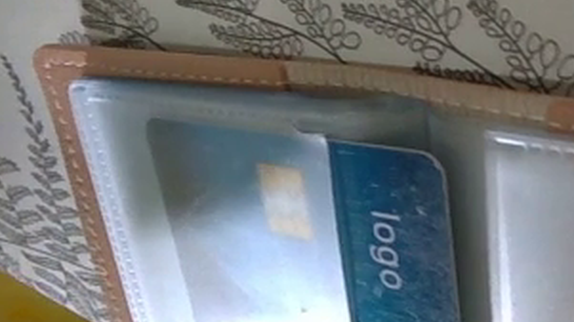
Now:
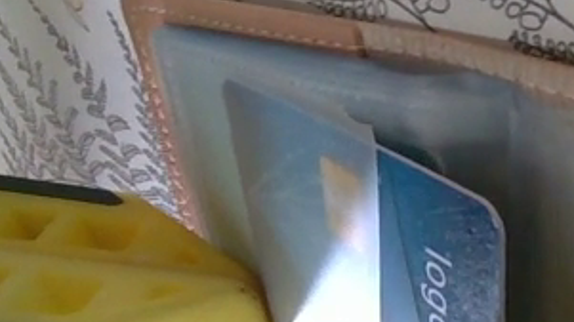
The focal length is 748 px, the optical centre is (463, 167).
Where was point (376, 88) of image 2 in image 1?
[300, 113]
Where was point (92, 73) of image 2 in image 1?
out of view
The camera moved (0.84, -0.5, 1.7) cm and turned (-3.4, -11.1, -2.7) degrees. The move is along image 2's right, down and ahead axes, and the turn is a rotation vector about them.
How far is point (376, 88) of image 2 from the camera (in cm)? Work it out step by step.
Match in image 1: (300, 113)
Lens distortion: small
With the camera's turn undone = (300, 113) rotated by (3.4, 11.1, 2.7) degrees = (451, 66)
Shift in x = 451 - 376 = 75 px
Pixels from centre = 451 - 463 = -12 px
Depth = (focal length * move right - pixels from centre * move ahead) / shift = (748 * 0.84 - (-12) * 1.7) / 75 = (628.32 - (-20.4)) / 75 = 648.72 / 75 = 8.6 cm
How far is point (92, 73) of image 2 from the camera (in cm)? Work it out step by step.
Match in image 1: out of view, so can't triangulate
Estimated depth: about 16.6 cm
